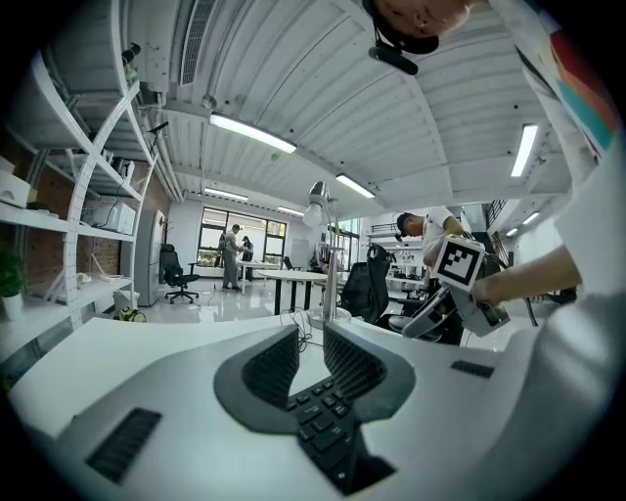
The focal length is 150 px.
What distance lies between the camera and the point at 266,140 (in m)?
1.53

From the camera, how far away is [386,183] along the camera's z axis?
2887mm

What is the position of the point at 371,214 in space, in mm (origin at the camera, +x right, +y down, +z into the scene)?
(1794, -1126, 4158)

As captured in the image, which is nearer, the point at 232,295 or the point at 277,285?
the point at 277,285

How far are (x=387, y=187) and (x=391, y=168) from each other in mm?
714

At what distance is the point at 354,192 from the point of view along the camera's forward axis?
3.53m

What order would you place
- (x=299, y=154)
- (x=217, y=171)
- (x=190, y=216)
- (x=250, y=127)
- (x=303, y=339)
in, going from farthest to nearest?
(x=190, y=216), (x=217, y=171), (x=299, y=154), (x=250, y=127), (x=303, y=339)

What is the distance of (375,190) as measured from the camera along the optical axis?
10.664 feet

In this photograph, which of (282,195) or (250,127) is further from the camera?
(282,195)

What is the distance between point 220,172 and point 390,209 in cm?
450.3

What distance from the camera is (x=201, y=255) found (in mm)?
3874

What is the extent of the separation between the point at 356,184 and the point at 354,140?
2.672 ft

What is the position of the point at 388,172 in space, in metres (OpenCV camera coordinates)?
(1.531, -1.577, 2.506)

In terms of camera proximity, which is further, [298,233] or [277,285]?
[298,233]

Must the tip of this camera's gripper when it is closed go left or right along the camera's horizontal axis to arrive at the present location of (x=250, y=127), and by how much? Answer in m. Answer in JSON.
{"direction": "left", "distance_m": 0.695}

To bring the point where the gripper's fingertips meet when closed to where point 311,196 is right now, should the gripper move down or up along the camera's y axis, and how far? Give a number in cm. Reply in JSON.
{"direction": "up", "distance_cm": 19.9}

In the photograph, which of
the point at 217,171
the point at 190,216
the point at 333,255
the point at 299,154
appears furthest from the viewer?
the point at 190,216

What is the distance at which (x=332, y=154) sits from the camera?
7.311ft

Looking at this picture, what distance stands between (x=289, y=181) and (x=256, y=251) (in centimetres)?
240.8

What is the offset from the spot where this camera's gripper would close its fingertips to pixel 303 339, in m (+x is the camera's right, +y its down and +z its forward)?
(-0.027, 0.163, 0.225)

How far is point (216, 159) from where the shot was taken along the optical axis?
2322 mm

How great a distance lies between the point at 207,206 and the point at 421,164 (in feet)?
17.84

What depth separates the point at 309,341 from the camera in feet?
1.05

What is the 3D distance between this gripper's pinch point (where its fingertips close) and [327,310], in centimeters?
36.7

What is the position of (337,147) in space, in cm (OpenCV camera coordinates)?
(42.8, -169.4, 205.4)

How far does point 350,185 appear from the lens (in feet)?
8.50

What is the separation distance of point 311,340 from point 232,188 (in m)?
4.22
